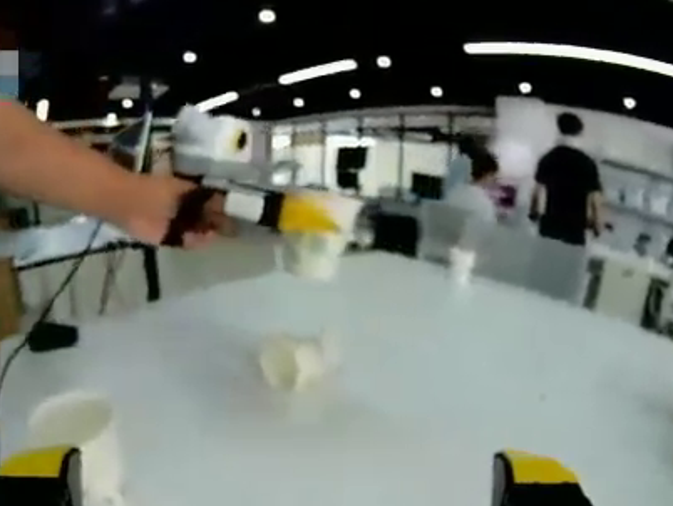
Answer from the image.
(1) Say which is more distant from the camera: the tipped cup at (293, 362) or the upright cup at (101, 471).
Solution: The tipped cup, it's more distant.
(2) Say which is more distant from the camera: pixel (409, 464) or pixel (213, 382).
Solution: Pixel (213, 382), it's more distant.
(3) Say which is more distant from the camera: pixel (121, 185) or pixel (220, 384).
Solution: Pixel (220, 384), it's more distant.
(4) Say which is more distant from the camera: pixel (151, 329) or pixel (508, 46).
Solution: Pixel (508, 46), it's more distant.
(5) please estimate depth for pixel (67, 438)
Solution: 18.1 cm or so.
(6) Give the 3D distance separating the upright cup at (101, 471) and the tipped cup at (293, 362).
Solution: 27.2 cm or so.
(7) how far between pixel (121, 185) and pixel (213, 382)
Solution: ~27.8 cm
